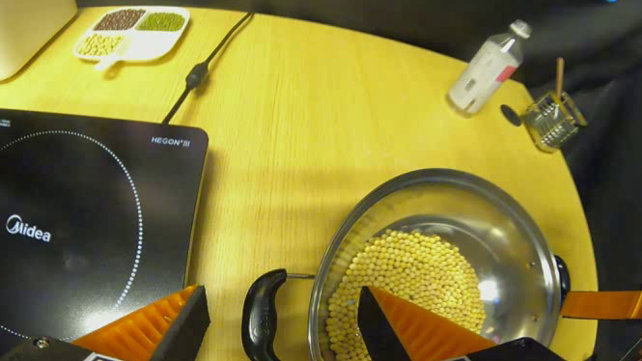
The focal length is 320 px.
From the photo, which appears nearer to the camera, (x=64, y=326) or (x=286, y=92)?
(x=64, y=326)

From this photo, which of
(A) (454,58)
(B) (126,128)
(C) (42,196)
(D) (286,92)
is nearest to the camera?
(C) (42,196)

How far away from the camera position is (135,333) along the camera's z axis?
0.092m

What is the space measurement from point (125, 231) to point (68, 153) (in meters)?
0.098

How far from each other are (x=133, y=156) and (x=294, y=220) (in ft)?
0.508

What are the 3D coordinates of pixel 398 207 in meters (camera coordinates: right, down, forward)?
(0.068, 0.027, 0.265)

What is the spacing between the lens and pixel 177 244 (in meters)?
0.196

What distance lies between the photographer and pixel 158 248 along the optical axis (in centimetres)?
19.0

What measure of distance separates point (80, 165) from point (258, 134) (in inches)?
7.14

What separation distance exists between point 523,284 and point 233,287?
0.287 meters

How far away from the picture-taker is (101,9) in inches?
14.21

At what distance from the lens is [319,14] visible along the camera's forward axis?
43.8 centimetres

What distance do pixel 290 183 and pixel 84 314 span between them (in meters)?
0.223

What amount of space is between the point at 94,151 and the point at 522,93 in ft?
2.393

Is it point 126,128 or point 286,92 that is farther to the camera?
point 286,92

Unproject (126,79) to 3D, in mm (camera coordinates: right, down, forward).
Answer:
(-235, -139, 305)

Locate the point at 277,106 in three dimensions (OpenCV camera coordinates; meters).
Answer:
(-0.049, -0.096, 0.343)

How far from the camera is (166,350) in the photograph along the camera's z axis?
0.284 feet

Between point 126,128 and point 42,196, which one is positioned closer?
point 42,196

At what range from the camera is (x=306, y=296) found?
0.246m

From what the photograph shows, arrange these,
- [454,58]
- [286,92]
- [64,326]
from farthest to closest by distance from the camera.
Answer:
[454,58]
[286,92]
[64,326]

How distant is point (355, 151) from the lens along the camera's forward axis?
1.107 ft

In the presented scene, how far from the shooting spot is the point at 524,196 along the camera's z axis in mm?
370
